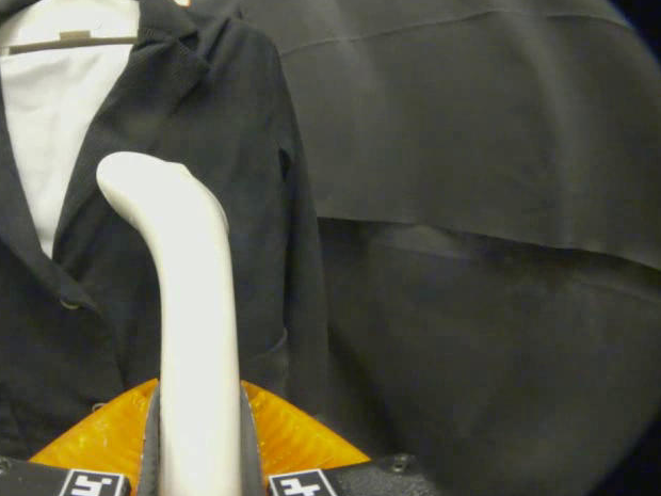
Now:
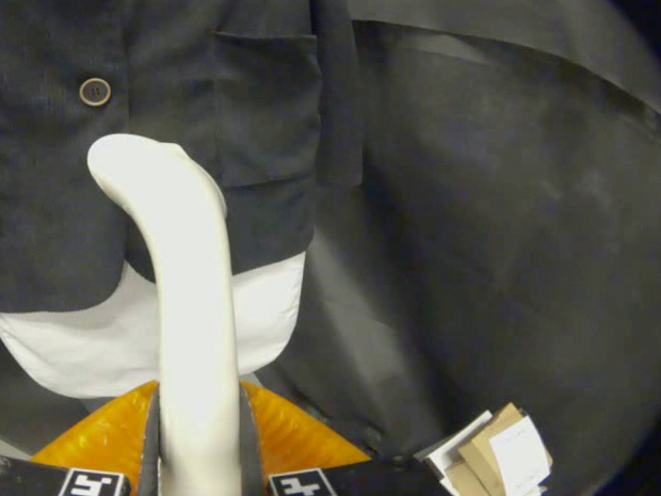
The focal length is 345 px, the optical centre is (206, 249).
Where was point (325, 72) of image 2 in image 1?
[295, 341]
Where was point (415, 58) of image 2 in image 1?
[390, 254]
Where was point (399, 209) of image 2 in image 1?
[372, 381]
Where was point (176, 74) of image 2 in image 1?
hidden
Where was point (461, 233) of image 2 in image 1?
[427, 400]
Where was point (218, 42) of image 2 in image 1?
hidden
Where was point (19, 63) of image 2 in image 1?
[38, 378]
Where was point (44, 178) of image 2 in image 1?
hidden
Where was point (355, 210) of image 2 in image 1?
[334, 378]
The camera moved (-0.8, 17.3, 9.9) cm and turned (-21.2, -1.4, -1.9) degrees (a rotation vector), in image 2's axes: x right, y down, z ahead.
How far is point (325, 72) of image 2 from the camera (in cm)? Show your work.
Same point in image 1: (295, 341)
Lens distortion: too large to triangulate
Estimated depth ≈ 26.6 cm
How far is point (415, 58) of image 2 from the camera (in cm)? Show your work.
Same point in image 1: (390, 254)
Lens distortion: too large to triangulate
Estimated depth ≈ 37.7 cm
